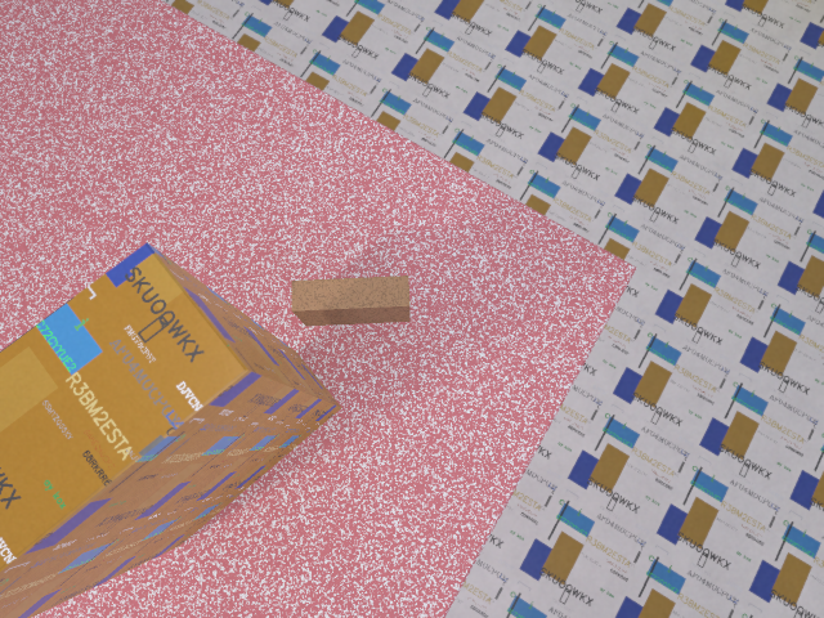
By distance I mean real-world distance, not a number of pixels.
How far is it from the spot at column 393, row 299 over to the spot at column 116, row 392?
Approximately 232 mm
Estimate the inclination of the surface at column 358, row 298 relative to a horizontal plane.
Approximately 0 deg
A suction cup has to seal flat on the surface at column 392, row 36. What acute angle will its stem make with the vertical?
Approximately 0 deg
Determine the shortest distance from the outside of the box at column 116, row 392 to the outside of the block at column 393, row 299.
Approximately 22 mm
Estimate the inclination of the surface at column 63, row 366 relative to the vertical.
Approximately 90 deg
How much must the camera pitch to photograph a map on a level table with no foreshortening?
Approximately 13 deg
